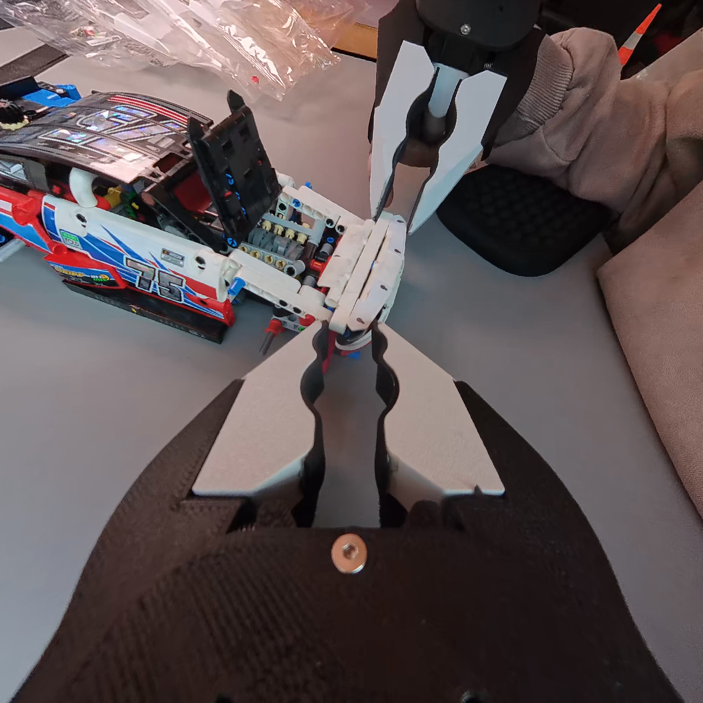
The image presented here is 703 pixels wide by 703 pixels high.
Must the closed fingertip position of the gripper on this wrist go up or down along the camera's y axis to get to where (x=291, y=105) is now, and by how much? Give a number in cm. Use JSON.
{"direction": "up", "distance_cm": 26.8}

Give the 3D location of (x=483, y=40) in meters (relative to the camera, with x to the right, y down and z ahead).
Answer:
(0.077, -0.182, 0.172)

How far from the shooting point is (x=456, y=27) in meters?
0.173

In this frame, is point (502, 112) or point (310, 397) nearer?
point (310, 397)

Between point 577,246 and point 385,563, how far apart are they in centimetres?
32.5

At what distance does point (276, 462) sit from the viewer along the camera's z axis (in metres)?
0.069

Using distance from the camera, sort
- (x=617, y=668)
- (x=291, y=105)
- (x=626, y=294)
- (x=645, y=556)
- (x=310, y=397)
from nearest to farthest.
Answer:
(x=617, y=668) < (x=310, y=397) < (x=645, y=556) < (x=626, y=294) < (x=291, y=105)

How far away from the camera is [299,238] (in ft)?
0.618

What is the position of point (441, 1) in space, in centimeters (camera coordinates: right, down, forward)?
(5.2, -20.4, 17.2)

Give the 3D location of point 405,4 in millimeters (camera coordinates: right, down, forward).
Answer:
(33, -208, 177)

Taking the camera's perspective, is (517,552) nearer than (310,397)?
Yes

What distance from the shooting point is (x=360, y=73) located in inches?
16.45

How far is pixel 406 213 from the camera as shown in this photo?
27.4cm

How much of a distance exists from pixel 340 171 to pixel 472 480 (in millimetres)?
306

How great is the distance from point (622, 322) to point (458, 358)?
0.492 feet

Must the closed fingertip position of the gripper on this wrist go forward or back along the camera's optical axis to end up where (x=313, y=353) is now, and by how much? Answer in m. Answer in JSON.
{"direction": "back", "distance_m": 0.045}

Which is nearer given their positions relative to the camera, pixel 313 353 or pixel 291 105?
pixel 313 353

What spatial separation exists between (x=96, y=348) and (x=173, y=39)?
0.347 meters

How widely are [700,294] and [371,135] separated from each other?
254 mm

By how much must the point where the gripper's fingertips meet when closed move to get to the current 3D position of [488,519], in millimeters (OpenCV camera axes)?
(27, 48, -94)

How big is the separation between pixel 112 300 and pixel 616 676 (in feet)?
0.758

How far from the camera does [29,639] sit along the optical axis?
0.106 m

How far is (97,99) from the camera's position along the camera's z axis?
0.548 ft

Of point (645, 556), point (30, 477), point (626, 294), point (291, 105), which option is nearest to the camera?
point (30, 477)

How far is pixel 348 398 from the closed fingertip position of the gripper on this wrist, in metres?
0.047

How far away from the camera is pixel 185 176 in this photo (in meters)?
0.150

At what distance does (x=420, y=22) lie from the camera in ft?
0.582
